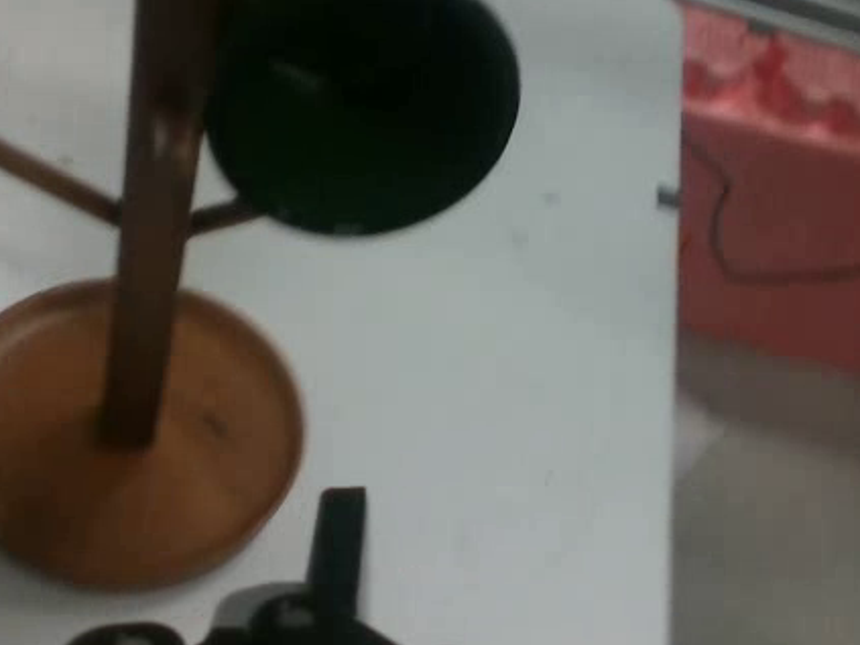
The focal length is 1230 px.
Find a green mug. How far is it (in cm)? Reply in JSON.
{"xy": [364, 96], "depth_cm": 41.6}
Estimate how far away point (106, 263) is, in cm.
59.6
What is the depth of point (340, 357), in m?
0.590
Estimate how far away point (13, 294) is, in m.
0.572
